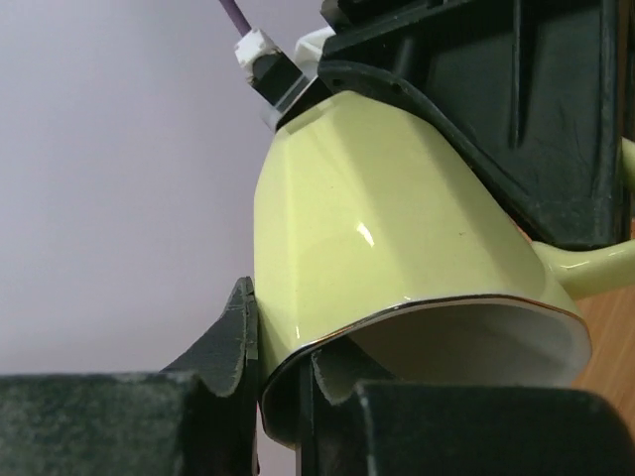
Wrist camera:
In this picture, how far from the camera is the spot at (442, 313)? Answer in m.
I'd say 0.127 m.

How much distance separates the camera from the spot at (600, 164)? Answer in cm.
11.2 cm or so.

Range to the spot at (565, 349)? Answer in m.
0.112 m.

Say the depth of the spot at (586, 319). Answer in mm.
It's 329 mm away.

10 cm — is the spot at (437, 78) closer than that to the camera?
No.

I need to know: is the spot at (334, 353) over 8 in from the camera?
No.

